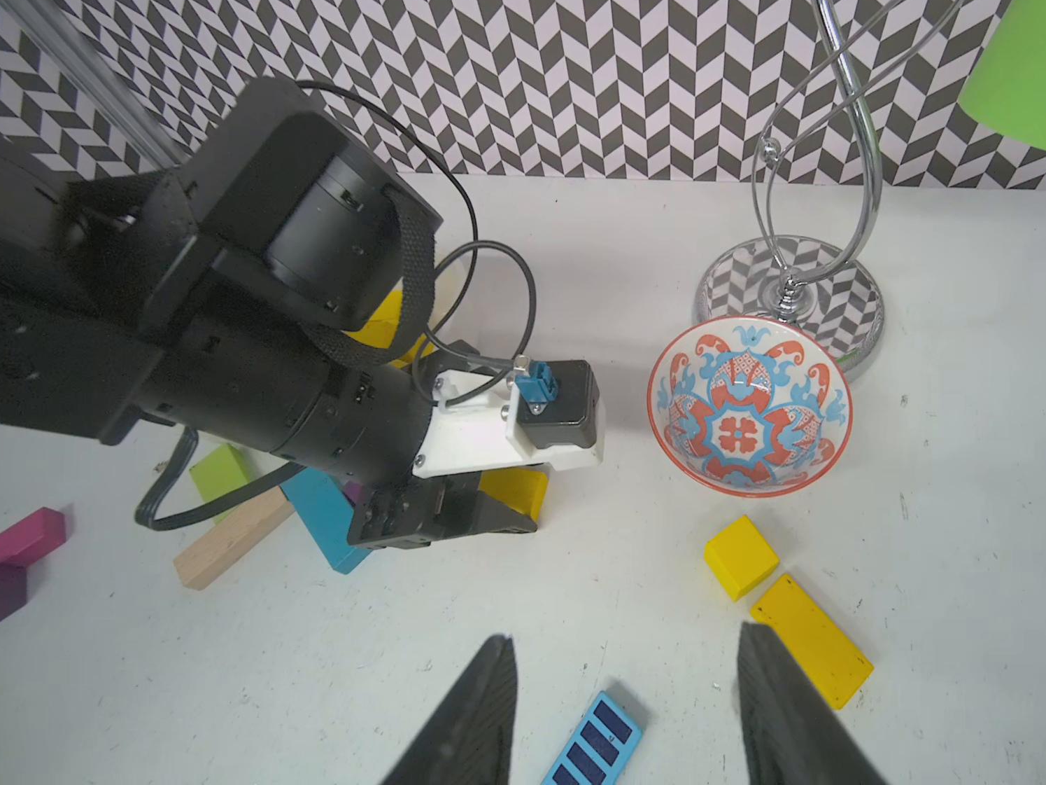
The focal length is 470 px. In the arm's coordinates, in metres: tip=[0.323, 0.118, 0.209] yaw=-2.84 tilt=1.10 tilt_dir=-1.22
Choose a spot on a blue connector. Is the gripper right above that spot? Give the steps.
Blue connector: at (531, 381)
Spot straight below the gripper: (640, 716)
Error right in the picture ≈ -0.039 m
Error up in the picture ≈ 0.110 m
Picture right, in the arm's axes = (cos(yaw), sin(yaw)) = (cos(-2.84), sin(-2.84)) = (-0.955, -0.297)
Picture up, in the arm's axes = (-sin(yaw), cos(yaw)) = (0.297, -0.955)
Move = error right × picture right + error up × picture up = -0.039 × (-0.955, -0.297) + 0.110 × (0.297, -0.955) = (0.070, -0.093) m
Target = tip + move = (0.323, 0.118) + (0.070, -0.093) = (0.393, 0.025) m
Distance to move = √(0.070² + (-0.093)²) = 0.116 m
Lined up (within 0.02 m)? 0.116 ≥ 0.02, so no
